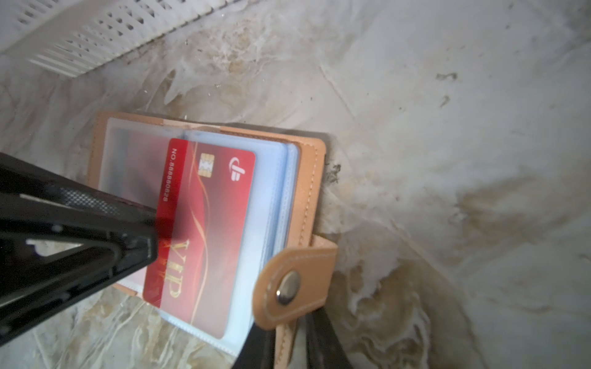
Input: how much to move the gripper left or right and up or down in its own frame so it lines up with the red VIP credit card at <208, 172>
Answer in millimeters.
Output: 42 millimetres to the left, 46 millimetres up
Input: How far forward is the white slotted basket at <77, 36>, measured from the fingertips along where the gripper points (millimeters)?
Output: About 79 millimetres
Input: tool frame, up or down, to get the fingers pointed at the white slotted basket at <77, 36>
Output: Up
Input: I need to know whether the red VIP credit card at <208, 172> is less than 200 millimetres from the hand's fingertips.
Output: Yes
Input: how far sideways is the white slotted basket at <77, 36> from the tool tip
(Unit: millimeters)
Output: 125 millimetres to the left
